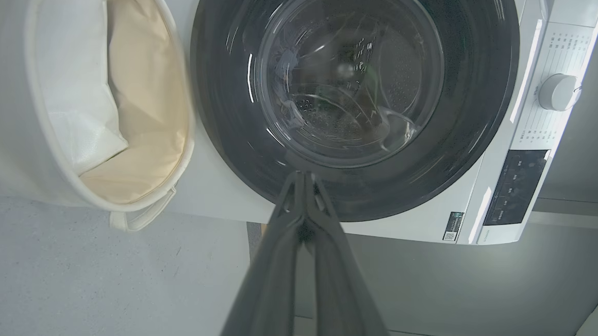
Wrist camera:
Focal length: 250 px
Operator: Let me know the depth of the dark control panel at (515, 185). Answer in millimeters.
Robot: 450
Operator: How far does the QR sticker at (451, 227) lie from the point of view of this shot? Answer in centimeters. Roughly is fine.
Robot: 50
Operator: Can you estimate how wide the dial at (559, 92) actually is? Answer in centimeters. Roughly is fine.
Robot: 6
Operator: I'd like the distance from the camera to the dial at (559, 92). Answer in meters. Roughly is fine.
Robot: 0.36
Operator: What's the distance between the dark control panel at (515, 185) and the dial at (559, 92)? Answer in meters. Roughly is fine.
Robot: 0.17
